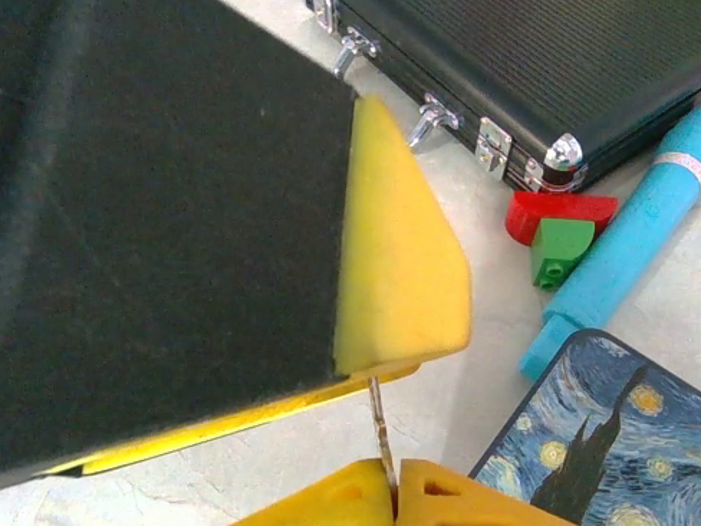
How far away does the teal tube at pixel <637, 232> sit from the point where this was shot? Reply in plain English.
Relative to the camera, the teal tube at pixel <637, 232> sits at a depth of 13 inches.

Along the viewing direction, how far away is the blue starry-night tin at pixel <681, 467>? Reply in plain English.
The blue starry-night tin at pixel <681, 467> is at a depth of 8 inches.

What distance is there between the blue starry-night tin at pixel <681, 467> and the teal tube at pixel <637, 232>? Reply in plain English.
A straight line from the blue starry-night tin at pixel <681, 467> to the teal tube at pixel <637, 232> would be 6 inches long.

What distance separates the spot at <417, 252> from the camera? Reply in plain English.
From where the picture was taken, the spot at <417, 252> is about 3 inches away.

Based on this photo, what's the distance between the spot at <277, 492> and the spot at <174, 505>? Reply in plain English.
Taking depth into account, the spot at <277, 492> and the spot at <174, 505> are 2 inches apart.

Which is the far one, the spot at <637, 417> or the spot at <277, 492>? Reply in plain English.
For the spot at <637, 417> versus the spot at <277, 492>, the deeper object is the spot at <277, 492>.

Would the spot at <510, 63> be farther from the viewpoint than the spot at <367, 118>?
yes

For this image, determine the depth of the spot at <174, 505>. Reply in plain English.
The depth of the spot at <174, 505> is 11 inches.

